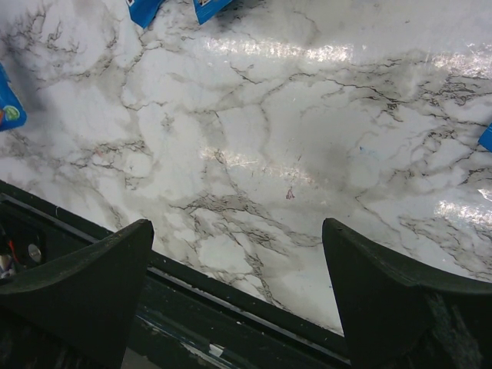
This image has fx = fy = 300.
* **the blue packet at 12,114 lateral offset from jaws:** 242 millimeters to the left.
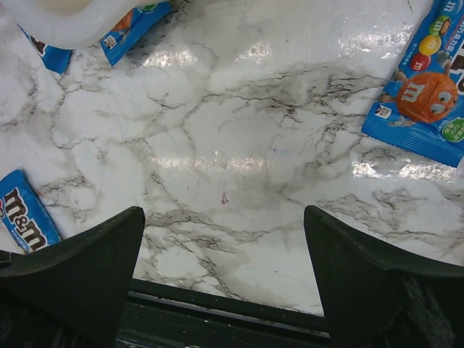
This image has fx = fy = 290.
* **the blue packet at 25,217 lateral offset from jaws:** 224 millimeters to the left.
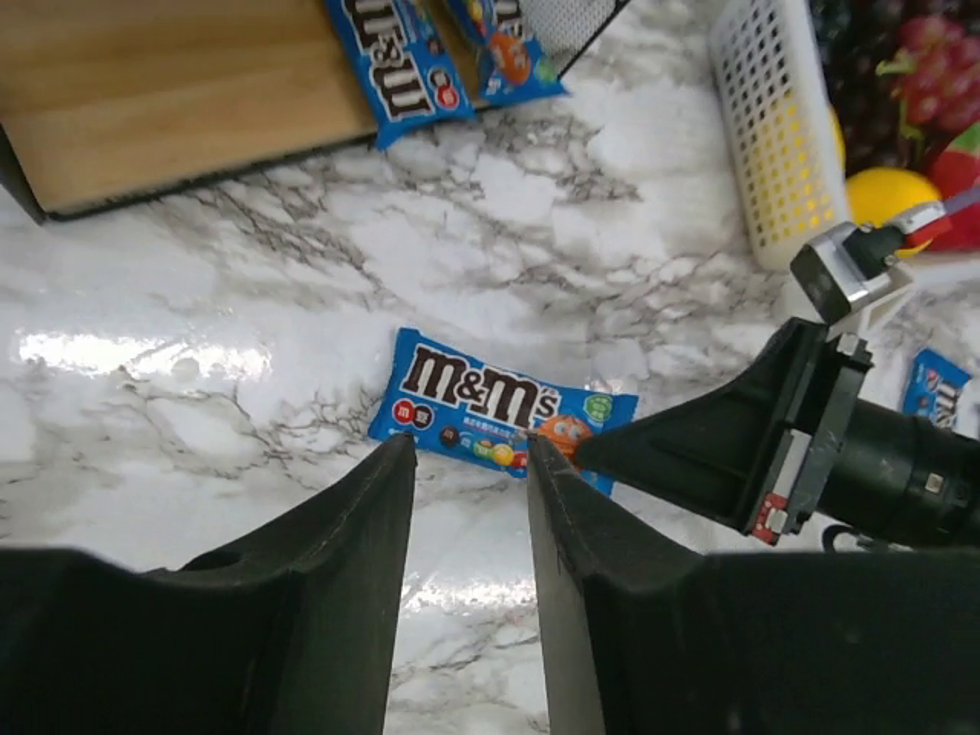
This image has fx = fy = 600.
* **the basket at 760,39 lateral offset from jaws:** 184 millimeters to the right.
